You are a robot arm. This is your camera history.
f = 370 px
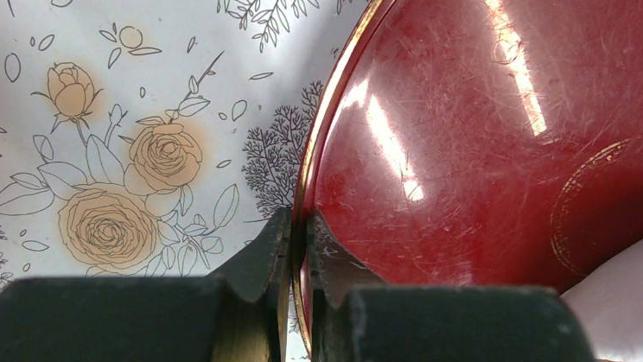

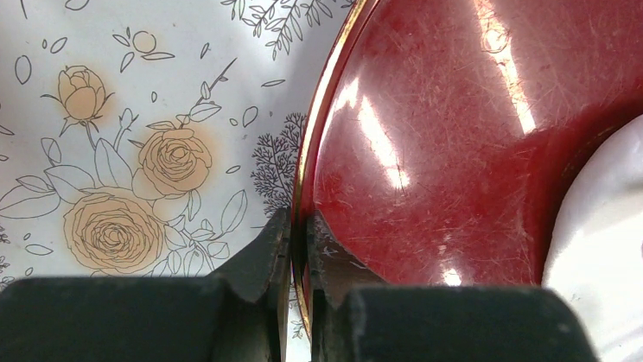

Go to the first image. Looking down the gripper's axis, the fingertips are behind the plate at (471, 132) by 23mm.
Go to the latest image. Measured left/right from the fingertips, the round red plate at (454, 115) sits 61mm right.
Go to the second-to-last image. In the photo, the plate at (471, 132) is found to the right of the gripper.
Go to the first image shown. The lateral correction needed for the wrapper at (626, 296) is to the right.
